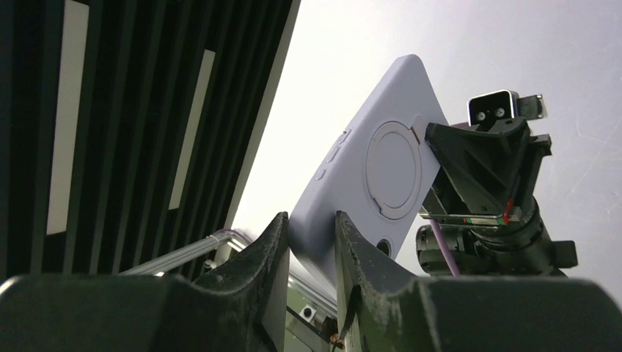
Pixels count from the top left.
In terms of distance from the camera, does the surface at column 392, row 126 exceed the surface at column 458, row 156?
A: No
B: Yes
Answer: A
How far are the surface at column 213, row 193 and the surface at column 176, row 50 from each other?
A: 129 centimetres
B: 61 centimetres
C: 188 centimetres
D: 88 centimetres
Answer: A
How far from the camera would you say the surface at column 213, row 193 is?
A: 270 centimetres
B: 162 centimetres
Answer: A
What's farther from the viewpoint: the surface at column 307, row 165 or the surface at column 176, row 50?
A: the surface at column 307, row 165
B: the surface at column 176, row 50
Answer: B
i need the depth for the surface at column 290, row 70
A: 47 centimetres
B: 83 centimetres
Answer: B
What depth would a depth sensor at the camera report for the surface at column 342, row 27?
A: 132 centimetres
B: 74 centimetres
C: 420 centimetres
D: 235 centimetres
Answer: B
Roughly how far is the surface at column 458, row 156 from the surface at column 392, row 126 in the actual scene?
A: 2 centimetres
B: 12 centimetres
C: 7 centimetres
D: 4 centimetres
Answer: C
